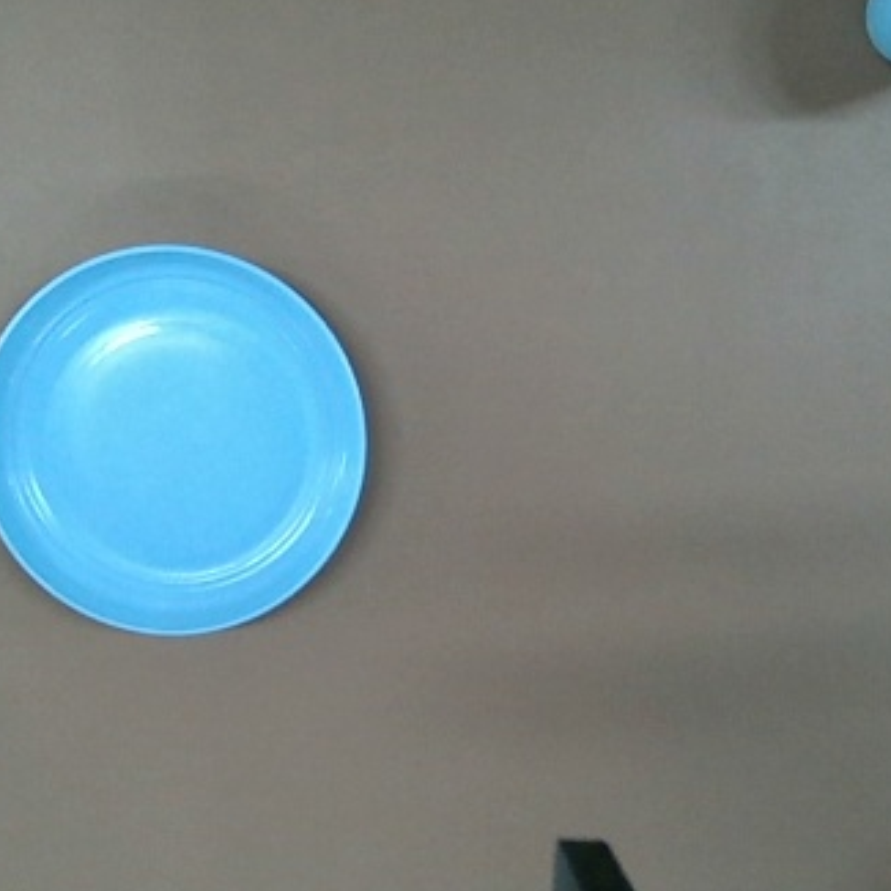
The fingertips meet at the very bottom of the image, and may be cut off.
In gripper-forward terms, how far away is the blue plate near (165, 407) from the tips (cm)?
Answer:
39.6 cm
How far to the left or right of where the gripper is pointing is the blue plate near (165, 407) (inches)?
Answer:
2.6 in left
